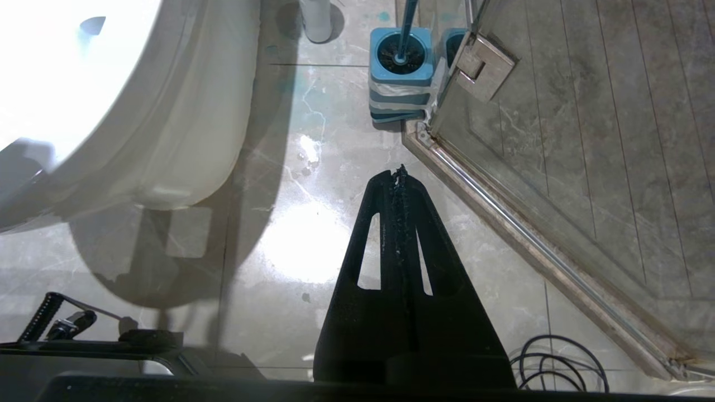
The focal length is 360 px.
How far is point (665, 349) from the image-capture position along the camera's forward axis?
1.851 ft

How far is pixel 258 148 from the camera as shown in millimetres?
714

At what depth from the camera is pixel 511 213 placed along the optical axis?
61.6cm

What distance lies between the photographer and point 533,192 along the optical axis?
0.551 metres

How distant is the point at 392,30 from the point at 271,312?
1.706ft

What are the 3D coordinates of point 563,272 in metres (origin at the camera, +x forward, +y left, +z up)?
(0.609, -0.345, -0.119)

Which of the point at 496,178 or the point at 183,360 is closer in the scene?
the point at 183,360

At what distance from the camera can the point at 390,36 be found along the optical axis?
23.40 inches

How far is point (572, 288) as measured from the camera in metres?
0.605

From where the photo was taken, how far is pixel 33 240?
2.200 feet

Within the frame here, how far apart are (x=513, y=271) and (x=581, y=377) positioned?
0.199 metres

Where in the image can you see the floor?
[290, 167]

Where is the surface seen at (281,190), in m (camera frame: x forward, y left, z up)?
(0.691, 0.146, 0.021)

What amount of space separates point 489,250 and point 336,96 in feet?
1.395

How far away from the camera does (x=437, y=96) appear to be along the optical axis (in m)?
0.597

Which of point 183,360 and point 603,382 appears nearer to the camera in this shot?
point 183,360

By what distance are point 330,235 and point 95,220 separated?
0.438 m
